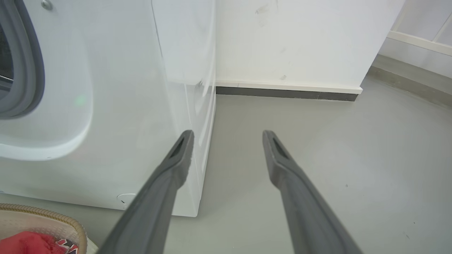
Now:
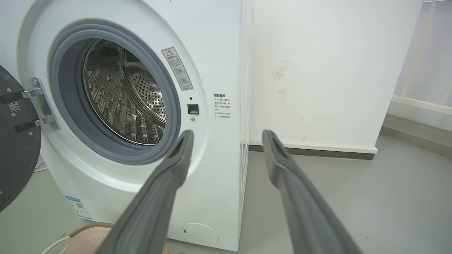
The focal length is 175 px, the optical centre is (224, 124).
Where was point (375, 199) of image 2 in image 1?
[356, 145]
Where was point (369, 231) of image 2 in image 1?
[348, 180]
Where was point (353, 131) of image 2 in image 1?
[341, 67]
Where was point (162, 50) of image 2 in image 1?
out of view
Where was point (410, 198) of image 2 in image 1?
[392, 142]
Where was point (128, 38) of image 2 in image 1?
out of view
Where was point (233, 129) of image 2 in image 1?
[139, 23]
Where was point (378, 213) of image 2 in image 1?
[358, 160]
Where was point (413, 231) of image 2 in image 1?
[394, 179]
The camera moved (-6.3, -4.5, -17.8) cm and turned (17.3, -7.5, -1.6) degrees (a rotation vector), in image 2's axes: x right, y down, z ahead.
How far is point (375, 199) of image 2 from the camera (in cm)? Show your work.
Same point in image 1: (356, 145)
Lens distortion: too large to triangulate
Depth ≈ 69.4 cm
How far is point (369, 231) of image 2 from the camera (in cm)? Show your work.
Same point in image 1: (348, 180)
Lens distortion: too large to triangulate
Depth ≈ 57.9 cm
